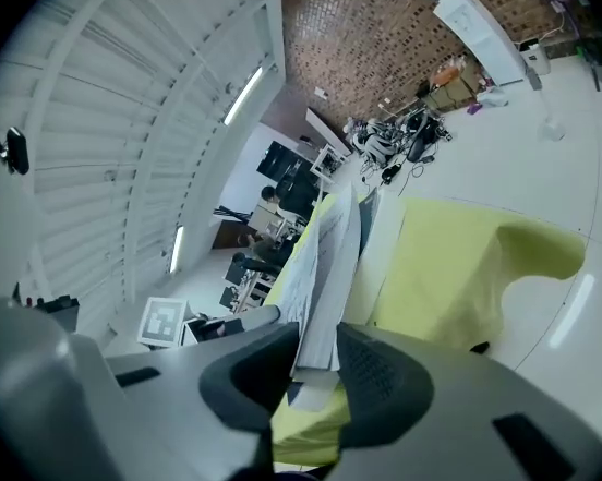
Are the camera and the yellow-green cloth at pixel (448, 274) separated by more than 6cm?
Yes
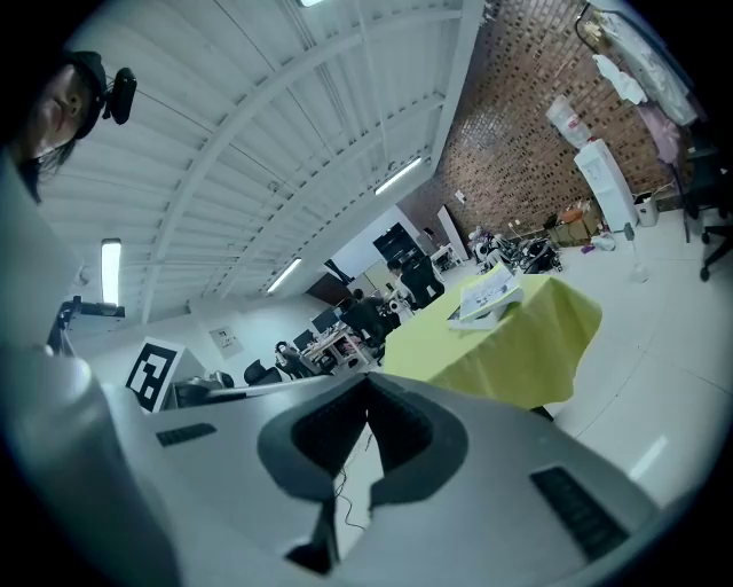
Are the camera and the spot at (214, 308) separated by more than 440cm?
No
